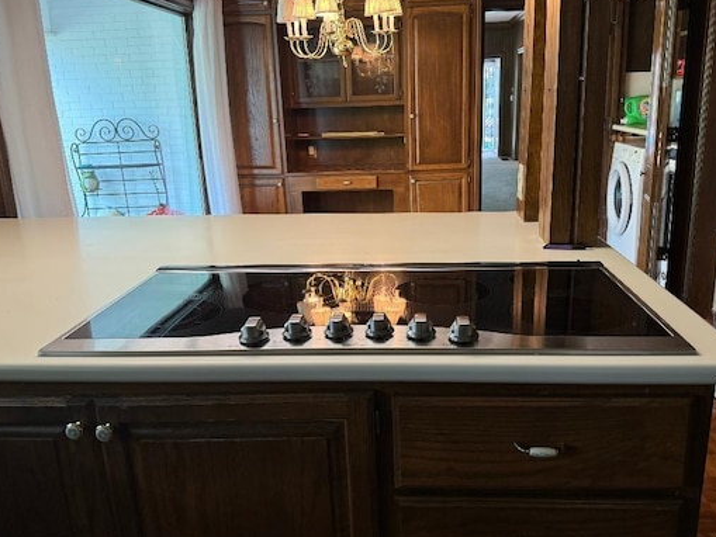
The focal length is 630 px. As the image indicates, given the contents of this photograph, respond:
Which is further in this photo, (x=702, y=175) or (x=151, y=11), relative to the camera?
(x=151, y=11)

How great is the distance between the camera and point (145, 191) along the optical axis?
198 inches

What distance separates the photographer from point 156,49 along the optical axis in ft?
15.6

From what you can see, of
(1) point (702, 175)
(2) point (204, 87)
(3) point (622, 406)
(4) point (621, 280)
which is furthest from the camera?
(2) point (204, 87)

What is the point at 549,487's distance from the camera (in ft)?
3.45

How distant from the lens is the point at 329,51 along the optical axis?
4.87 m

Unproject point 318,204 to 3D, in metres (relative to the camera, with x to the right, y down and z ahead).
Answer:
(-0.33, -0.54, 5.35)

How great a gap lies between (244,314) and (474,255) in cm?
63

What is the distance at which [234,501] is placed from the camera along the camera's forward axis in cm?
112

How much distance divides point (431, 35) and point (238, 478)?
412 cm

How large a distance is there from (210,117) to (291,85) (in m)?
0.76

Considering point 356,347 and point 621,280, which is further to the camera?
point 621,280

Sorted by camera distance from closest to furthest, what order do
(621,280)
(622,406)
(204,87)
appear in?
(622,406) < (621,280) < (204,87)

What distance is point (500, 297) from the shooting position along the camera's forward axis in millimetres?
1254

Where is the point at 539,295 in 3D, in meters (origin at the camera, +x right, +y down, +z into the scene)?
(0.36, 0.05, 1.26)

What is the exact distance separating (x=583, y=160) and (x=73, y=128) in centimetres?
438

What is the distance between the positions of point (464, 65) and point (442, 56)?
0.58 ft

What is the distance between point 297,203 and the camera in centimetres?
502

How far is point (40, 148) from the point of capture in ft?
7.71

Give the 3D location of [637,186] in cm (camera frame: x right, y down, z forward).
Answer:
(170, -50, 381)

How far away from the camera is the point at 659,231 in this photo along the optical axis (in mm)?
3453

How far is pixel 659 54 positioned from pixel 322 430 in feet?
10.1

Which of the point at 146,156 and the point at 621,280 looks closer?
the point at 621,280
